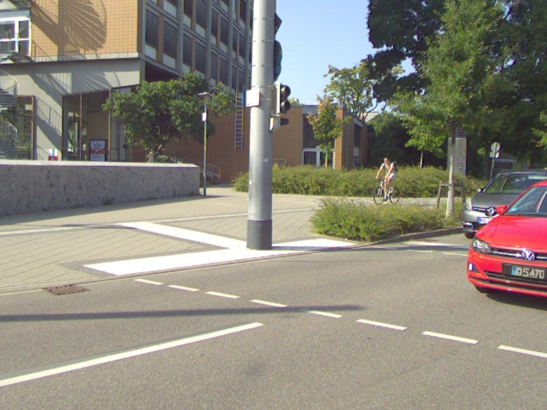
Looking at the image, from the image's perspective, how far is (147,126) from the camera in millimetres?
31742

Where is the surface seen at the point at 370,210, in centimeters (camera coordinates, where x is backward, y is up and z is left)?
(-1407, -11, -227)

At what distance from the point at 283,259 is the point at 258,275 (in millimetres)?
1705

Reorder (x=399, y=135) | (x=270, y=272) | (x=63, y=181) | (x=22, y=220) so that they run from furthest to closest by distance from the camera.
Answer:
(x=399, y=135) > (x=63, y=181) > (x=22, y=220) > (x=270, y=272)

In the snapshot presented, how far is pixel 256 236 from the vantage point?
37.2ft

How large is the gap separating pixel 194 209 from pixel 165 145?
21384 mm

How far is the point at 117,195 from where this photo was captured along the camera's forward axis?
62.4ft

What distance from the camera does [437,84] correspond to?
736 inches

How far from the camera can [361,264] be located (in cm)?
983

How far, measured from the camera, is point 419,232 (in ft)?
46.7

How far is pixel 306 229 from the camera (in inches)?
557

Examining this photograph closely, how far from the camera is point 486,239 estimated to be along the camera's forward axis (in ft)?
25.7

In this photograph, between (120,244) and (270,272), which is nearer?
(270,272)

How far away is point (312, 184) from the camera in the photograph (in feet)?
96.0

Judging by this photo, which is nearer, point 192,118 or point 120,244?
point 120,244

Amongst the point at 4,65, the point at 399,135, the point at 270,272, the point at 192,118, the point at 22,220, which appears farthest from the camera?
the point at 399,135

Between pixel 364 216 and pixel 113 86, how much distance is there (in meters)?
25.3

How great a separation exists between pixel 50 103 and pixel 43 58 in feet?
9.08

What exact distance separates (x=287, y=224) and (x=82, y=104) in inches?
1265

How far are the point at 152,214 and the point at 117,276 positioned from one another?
718 cm

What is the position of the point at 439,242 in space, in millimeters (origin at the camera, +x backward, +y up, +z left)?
(-13003, -771, -3538)

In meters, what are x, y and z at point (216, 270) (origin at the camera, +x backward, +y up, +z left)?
(-8.94, -0.98, 0.90)

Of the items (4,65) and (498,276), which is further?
(4,65)
